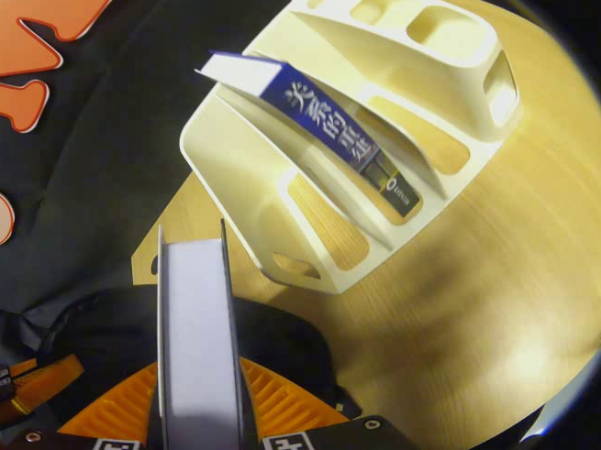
Question: Estimate depth: the spot at pixel (402, 363). Tell me briefly.
Answer: Looks like 27.2 cm.

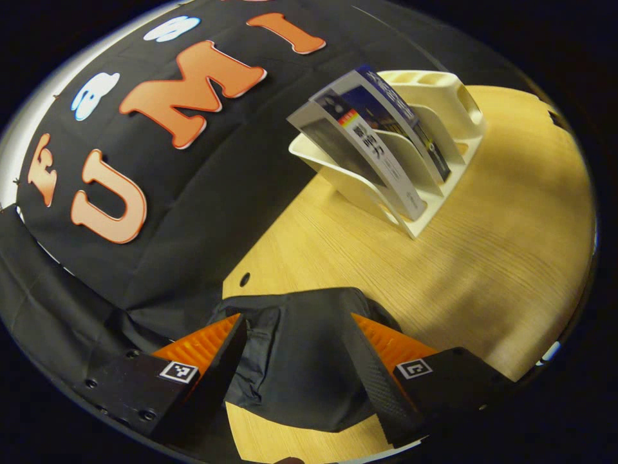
Question: Estimate depth: the white bookshelf located at (442, 122). Tell me briefly.
Answer: Looks like 22.5 cm.

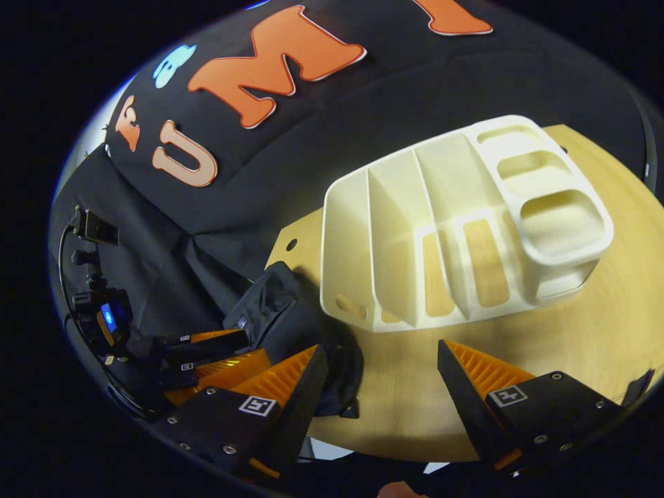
Question: Estimate depth: the spot at pixel (519, 146). Tell me briefly.
Answer: Looks like 17.3 cm.

